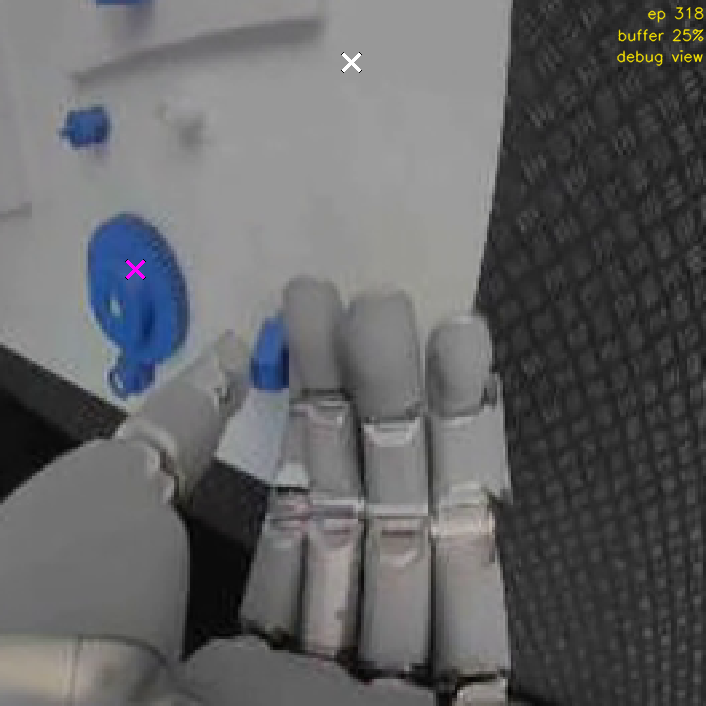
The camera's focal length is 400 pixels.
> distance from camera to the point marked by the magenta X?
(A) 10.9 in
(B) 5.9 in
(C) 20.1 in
B
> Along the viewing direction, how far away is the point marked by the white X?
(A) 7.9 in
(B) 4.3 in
B
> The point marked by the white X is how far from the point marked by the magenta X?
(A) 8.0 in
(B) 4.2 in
B
